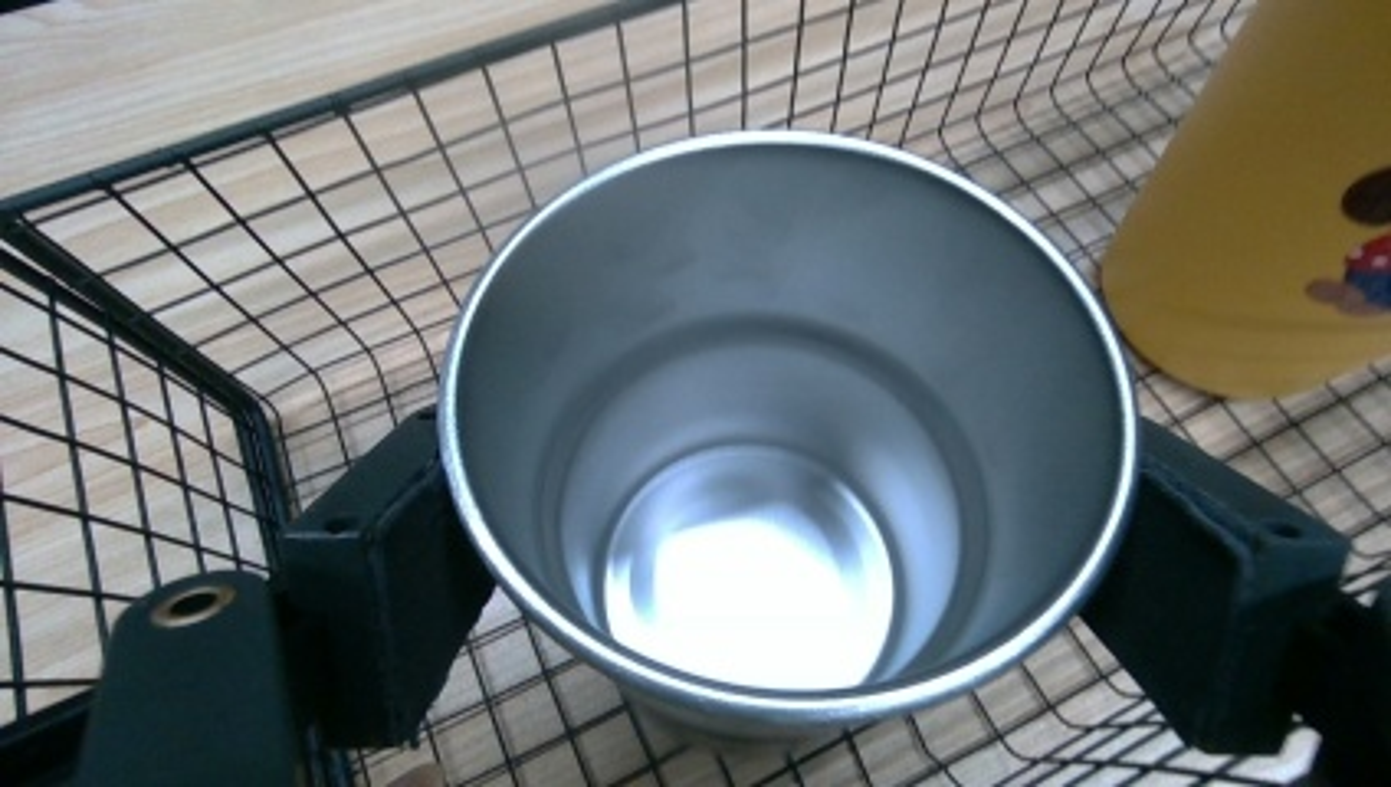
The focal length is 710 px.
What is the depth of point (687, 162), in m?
0.089
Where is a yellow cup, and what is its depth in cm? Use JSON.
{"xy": [1248, 257], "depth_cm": 13.5}
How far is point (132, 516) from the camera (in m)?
0.168
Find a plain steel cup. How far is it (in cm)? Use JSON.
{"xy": [788, 401], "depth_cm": 12.7}
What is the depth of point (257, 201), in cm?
21.0
